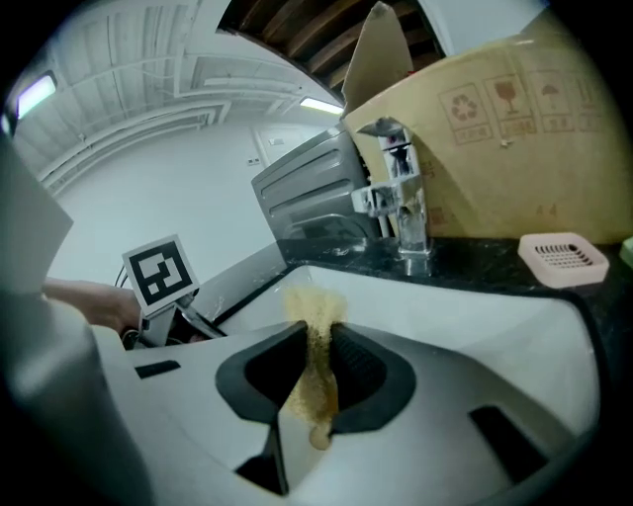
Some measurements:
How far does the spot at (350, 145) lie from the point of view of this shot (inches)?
14.3
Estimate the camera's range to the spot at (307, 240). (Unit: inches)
18.2
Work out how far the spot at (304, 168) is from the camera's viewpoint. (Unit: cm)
46.4
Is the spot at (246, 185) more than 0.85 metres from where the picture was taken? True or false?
True
